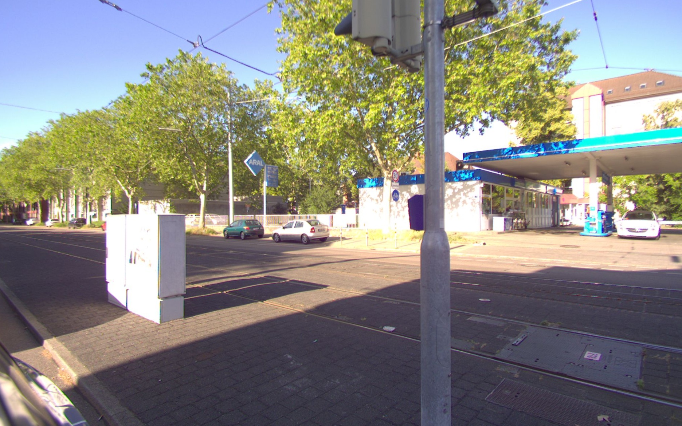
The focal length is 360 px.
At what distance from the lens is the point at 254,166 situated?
30544 mm

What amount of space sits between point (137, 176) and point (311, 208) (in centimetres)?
2276

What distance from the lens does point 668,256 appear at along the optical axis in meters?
12.4

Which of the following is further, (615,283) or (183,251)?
(615,283)

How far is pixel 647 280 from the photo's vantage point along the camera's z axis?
7.73m

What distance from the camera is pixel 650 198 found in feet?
129

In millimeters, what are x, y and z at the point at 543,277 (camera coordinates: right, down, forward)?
(4406, 1373, 7953)

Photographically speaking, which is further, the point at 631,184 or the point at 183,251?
the point at 631,184

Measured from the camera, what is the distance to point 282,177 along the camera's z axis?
56217mm

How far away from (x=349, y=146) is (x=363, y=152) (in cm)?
107

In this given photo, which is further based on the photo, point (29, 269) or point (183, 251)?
point (29, 269)

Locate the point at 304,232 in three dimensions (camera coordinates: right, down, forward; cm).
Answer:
(-213, 112, 2132)

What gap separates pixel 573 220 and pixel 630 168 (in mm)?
18444

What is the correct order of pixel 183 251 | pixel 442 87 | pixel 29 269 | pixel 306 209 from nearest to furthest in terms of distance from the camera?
pixel 442 87 < pixel 183 251 < pixel 29 269 < pixel 306 209

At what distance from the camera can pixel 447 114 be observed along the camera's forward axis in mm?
1866

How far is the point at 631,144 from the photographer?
1779 cm

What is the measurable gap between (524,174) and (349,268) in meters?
25.2

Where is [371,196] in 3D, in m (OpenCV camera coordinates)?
(2.36, -1.26, 28.31)

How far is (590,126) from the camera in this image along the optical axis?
4994 cm

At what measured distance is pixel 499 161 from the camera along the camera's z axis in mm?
22823

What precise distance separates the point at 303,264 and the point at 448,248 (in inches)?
348

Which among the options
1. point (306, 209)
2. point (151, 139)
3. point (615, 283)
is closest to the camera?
point (615, 283)

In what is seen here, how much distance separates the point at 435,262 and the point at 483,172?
45.4 ft
